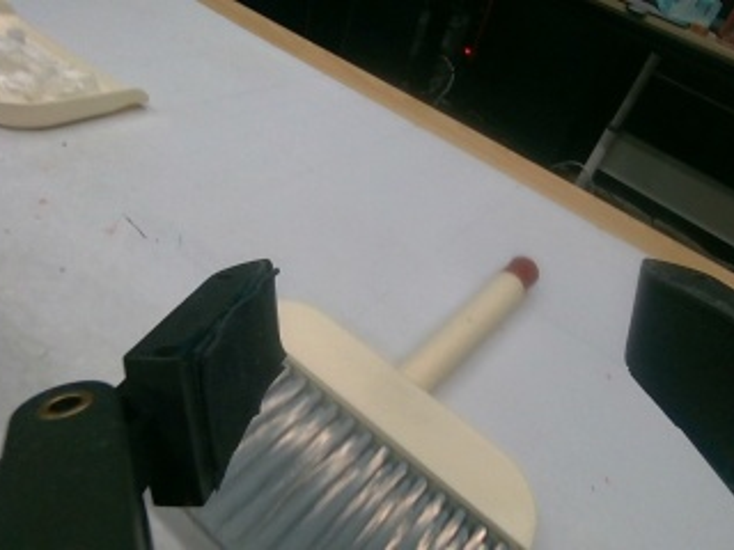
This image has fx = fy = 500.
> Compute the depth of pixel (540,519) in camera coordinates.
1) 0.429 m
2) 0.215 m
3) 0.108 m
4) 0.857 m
2)
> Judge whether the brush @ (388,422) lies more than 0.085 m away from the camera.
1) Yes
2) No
1)
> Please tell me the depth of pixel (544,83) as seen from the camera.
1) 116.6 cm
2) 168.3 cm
2)
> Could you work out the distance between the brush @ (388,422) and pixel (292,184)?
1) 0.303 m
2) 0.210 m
2)
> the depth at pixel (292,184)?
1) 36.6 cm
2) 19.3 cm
1)
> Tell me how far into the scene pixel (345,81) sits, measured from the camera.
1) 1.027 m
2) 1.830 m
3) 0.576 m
3)
